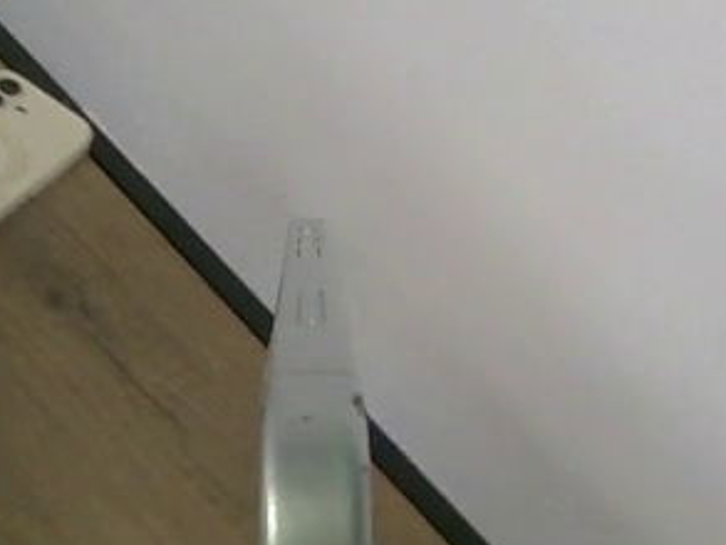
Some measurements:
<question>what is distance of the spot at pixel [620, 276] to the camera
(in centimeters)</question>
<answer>about 48.7 cm</answer>
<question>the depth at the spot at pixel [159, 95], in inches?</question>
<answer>about 24.5 in</answer>
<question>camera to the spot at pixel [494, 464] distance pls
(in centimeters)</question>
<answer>about 57.7 cm</answer>
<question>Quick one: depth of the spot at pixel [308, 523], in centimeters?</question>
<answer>about 7.4 cm</answer>
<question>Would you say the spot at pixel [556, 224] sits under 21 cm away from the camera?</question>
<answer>no</answer>
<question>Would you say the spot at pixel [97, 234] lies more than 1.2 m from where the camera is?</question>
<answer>no</answer>
